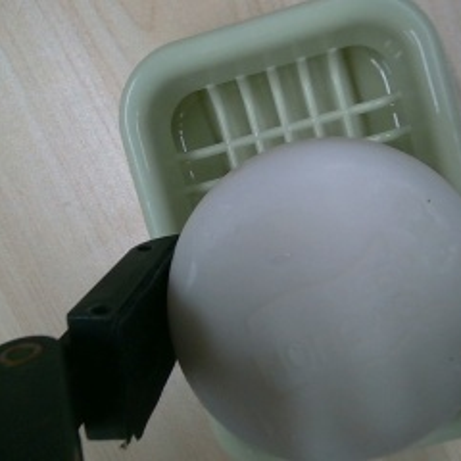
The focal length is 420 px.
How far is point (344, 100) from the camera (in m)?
0.126
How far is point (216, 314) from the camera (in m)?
0.073
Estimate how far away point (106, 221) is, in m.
0.144
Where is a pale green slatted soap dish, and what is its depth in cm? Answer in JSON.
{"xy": [325, 70], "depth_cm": 12.4}
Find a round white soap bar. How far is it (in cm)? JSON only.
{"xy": [335, 289], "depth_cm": 7.0}
